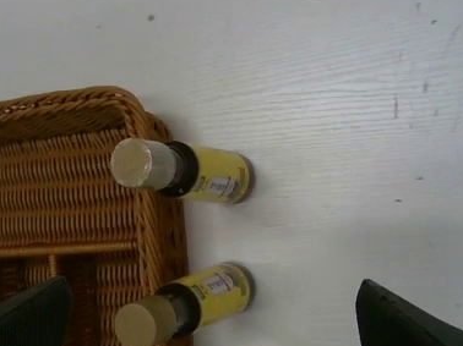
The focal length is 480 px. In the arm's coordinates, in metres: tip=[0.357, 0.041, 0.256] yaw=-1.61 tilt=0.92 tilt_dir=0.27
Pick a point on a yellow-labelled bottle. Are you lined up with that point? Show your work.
Yellow-labelled bottle: at (214, 294)
Going straight down, the gripper lands at: (340, 249)
Gap right in the picture: about -0.074 m
Gap up in the picture: about -0.030 m
Picture right, in the arm's axes = (cos(yaw), sin(yaw)) = (cos(-1.61), sin(-1.61)) = (-0.039, -0.999)
Picture up, in the arm's axes = (-sin(yaw), cos(yaw)) = (0.999, -0.039)
Move = gap right * picture right + gap up * picture up = -0.074 * (-0.039, -0.999) + (-0.030) * (0.999, -0.039) = (-0.027, 0.075) m
New position = tip + move = (0.357, 0.041) + (-0.027, 0.075) = (0.330, 0.116) m
Distance to move = sqrt((-0.027)^2 + 0.075^2) = 0.080 m
Lined up (within 0.02 m)? 0.080 >= 0.02, so no
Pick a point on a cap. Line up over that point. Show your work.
Cap: at (147, 322)
Going straight down, the gripper lands at: (340, 249)
Gap right in the picture: about -0.082 m
Gap up in the picture: about -0.035 m
Picture right, in the arm's axes = (cos(yaw), sin(yaw)) = (cos(-1.61), sin(-1.61)) = (-0.039, -0.999)
Picture up, in the arm's axes = (-sin(yaw), cos(yaw)) = (0.999, -0.039)
Move = gap right * picture right + gap up * picture up = -0.082 * (-0.039, -0.999) + (-0.035) * (0.999, -0.039) = (-0.032, 0.083) m
New position = tip + move = (0.357, 0.041) + (-0.032, 0.083) = (0.325, 0.124) m
Distance to move = sqrt((-0.032)^2 + 0.083^2) = 0.089 m
Already lined up (within 0.02 m)? 0.089 >= 0.02, so no
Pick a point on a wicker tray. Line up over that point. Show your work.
Wicker tray: at (7, 199)
Going straight down, the gripper lands at: (340, 249)
Gap right in the picture: about -0.334 m
Gap up in the picture: about 0.040 m
Picture right, in the arm's axes = (cos(yaw), sin(yaw)) = (cos(-1.61), sin(-1.61)) = (-0.039, -0.999)
Picture up, in the arm's axes = (-sin(yaw), cos(yaw)) = (0.999, -0.039)
Move = gap right * picture right + gap up * picture up = -0.334 * (-0.039, -0.999) + 0.040 * (0.999, -0.039) = (0.053, 0.332) m
New position = tip + move = (0.357, 0.041) + (0.053, 0.332) = (0.410, 0.373) m
Distance to move = sqrt(0.053^2 + 0.332^2) = 0.336 m
Already lined up (within 0.02 m)? 0.336 >= 0.02, so no
